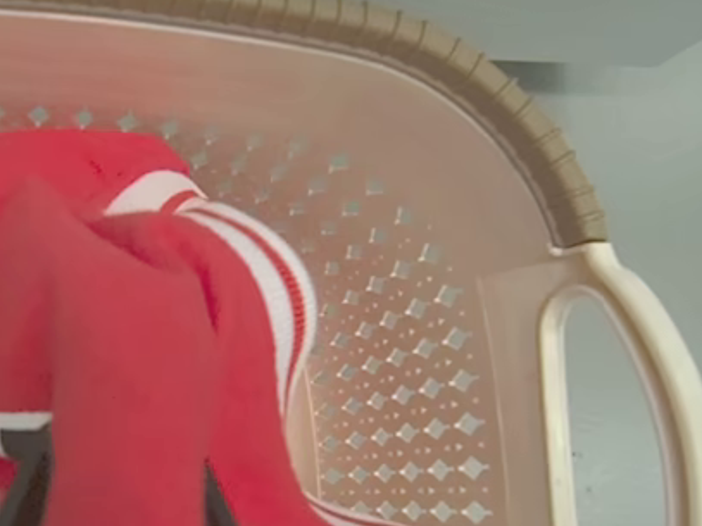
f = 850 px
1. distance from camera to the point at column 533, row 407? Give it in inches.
7.2 in
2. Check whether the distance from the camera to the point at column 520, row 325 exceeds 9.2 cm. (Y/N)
Y
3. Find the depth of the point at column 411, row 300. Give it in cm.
20.4 cm
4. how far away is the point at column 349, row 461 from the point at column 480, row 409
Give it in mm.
46 mm
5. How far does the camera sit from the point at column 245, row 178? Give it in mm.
207 mm
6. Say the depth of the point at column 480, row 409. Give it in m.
0.193 m
